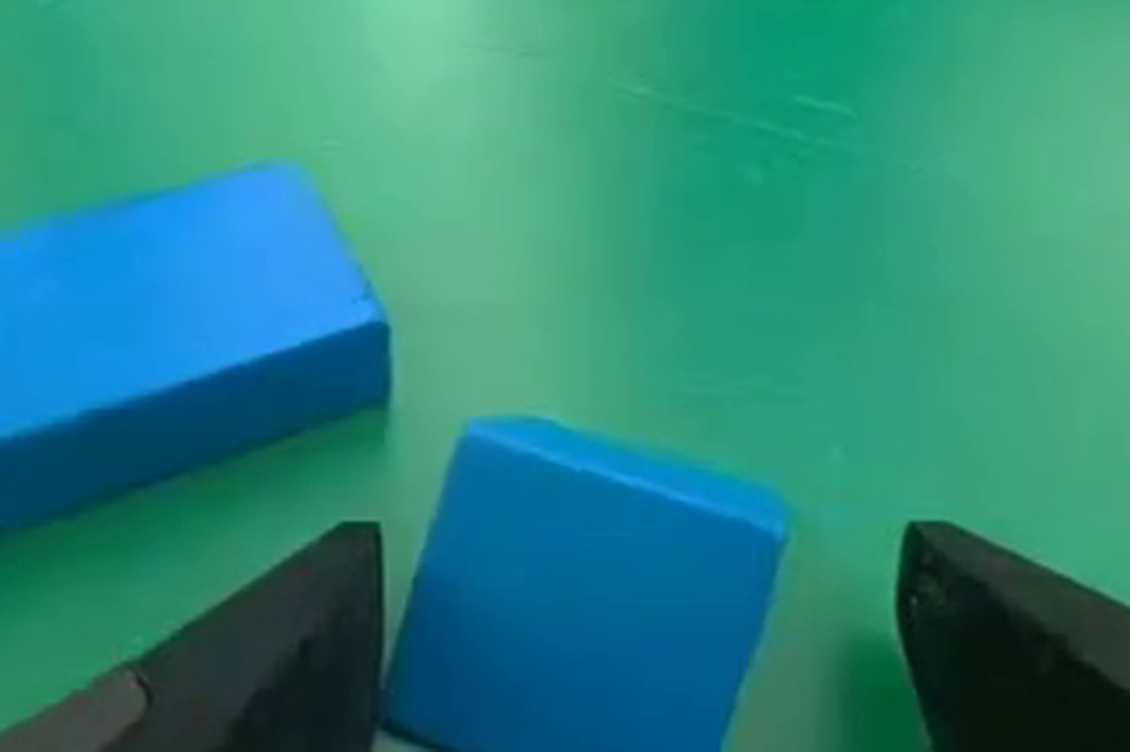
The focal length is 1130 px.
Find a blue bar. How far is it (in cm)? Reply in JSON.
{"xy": [54, 369], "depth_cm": 10.5}
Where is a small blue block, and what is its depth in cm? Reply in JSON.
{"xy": [589, 610], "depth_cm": 10.1}
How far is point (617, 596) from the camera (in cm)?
10.2
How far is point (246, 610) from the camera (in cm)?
8.3
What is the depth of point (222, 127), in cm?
15.1
